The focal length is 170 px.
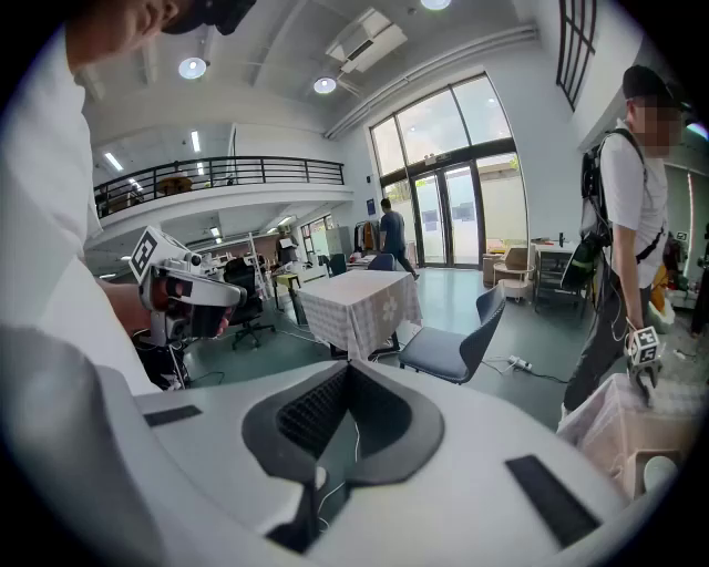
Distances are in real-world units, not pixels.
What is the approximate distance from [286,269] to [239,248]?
4259mm

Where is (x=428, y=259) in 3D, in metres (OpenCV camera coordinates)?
(2.037, -0.615, 4.291)

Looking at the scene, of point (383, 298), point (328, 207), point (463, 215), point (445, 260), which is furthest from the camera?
point (328, 207)

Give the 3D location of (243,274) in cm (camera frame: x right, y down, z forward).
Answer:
(-157.3, -11.7, 213.6)

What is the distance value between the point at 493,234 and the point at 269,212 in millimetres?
6442

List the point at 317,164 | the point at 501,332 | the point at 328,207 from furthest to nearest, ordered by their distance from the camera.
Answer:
the point at 328,207 > the point at 317,164 > the point at 501,332

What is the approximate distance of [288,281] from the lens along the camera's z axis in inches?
87.16

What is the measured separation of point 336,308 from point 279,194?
3992 millimetres

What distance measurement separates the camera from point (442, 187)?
11.125ft

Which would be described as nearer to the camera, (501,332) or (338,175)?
(501,332)

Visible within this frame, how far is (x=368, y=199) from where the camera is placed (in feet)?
15.834

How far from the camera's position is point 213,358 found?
1.722m

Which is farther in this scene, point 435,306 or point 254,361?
point 435,306

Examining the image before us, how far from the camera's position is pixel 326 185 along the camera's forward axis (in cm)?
449.0

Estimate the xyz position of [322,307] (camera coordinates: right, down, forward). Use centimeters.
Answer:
(-20.5, 17.0, 111.1)

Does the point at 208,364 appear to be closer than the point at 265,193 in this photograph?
Yes

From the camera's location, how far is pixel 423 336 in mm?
1010

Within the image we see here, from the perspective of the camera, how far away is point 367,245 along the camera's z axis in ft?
15.562

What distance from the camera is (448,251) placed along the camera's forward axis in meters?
3.790

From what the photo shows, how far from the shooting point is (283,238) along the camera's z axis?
3809 millimetres

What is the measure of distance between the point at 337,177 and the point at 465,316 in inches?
216.37

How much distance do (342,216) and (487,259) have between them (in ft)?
15.970

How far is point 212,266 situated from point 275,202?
84.75 inches
